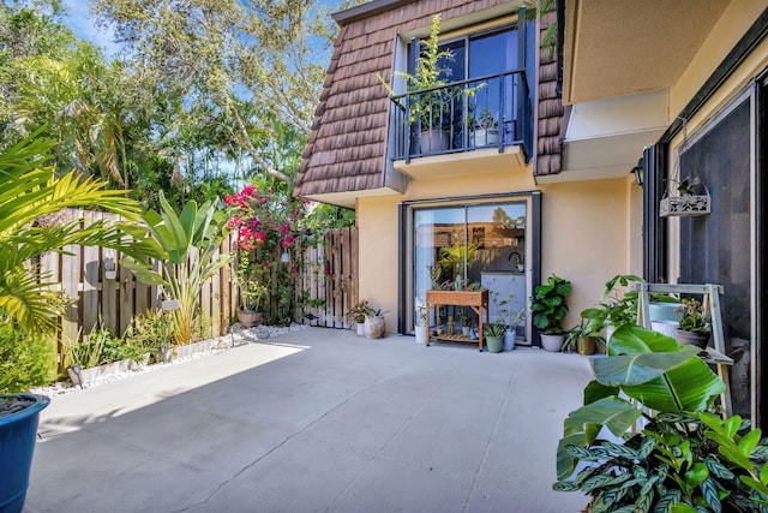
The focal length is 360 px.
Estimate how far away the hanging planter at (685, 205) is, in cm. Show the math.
Endpoints: (659, 207), (711, 204)
Physical span ≈ 37.2 cm
Span in pixels = √((711 − 659)² + (207 − 204)²) = 52 px
Distance = focal length × physical span ÷ span in pixels = 360 × 37.2 ÷ 52 = 257.5 cm
